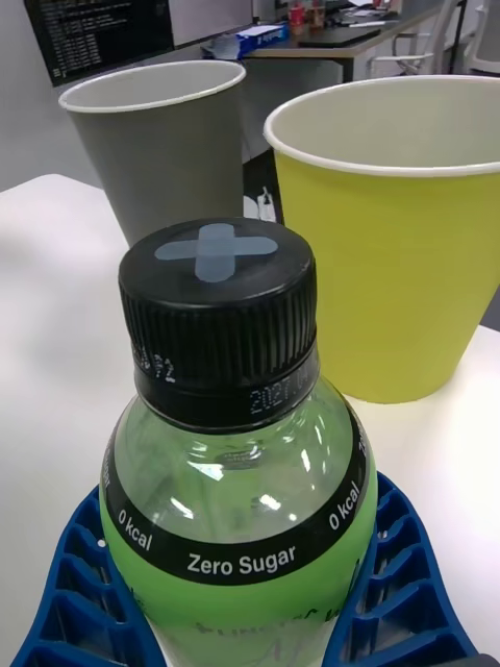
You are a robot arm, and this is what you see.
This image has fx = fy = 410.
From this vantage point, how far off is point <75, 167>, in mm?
1801 mm.
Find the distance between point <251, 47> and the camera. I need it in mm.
1848 mm.
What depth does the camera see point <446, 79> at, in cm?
33.6 cm.
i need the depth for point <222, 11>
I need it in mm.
1749 mm.
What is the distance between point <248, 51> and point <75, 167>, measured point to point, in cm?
94.6 cm.
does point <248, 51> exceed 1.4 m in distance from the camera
Yes.
